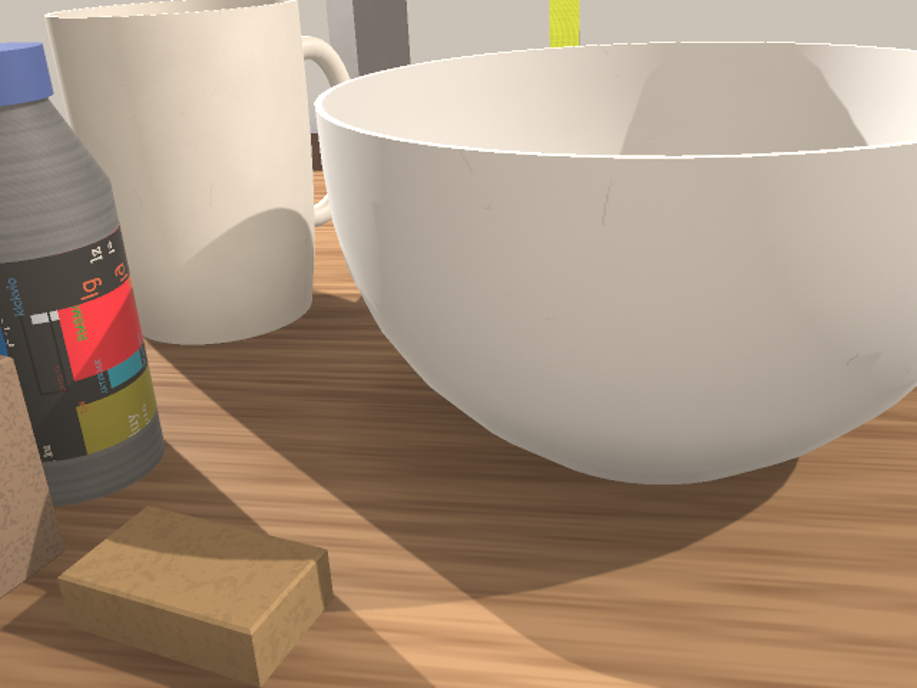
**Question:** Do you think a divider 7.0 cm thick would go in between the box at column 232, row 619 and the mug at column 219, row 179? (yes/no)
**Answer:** yes

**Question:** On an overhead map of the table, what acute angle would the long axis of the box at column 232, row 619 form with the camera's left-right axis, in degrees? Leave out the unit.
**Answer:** 23

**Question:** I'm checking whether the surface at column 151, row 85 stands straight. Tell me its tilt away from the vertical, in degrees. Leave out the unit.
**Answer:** 1

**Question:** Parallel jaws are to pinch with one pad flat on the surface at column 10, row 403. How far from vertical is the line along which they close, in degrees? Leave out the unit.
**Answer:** 90

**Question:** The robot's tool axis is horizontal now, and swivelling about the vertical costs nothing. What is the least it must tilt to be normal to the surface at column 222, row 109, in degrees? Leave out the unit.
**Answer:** 1

